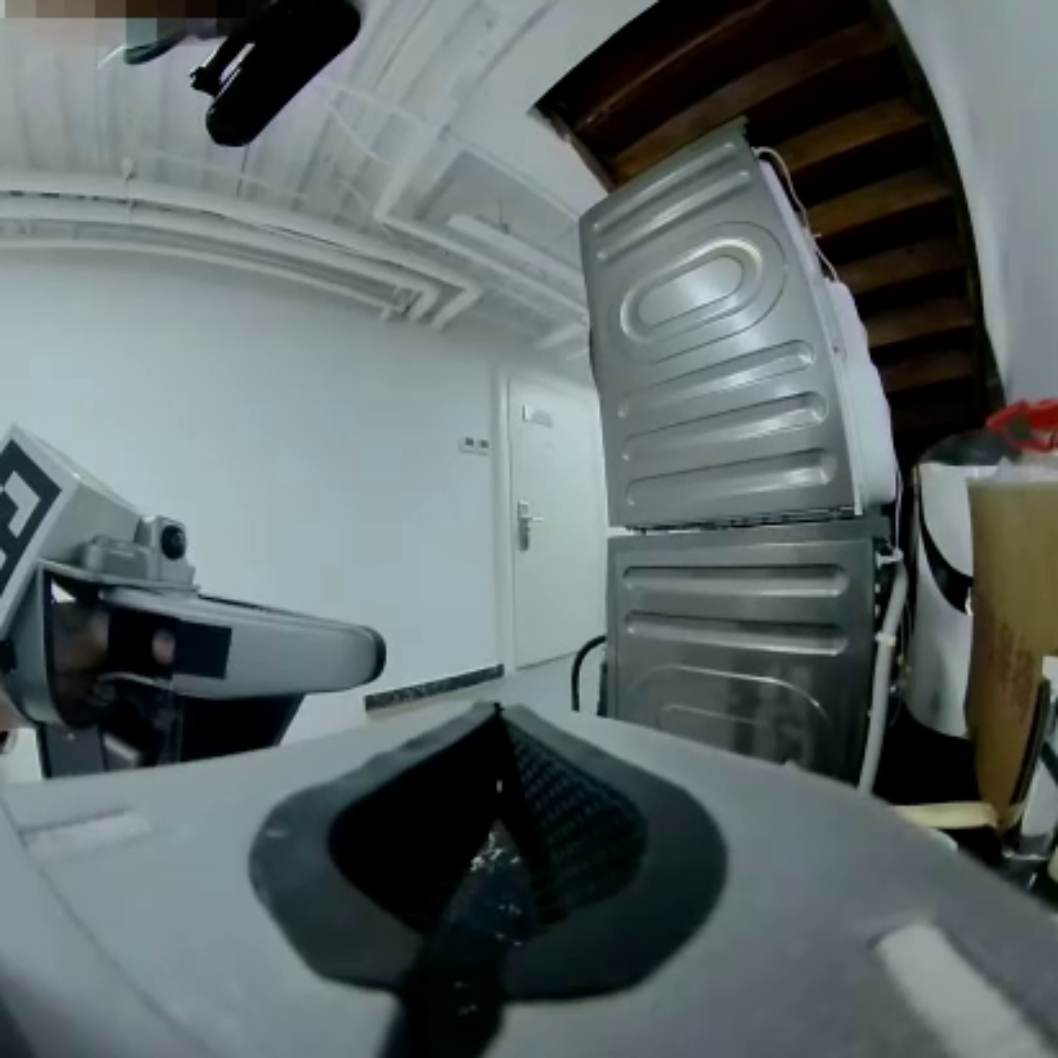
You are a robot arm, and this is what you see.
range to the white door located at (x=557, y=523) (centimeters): 273.8
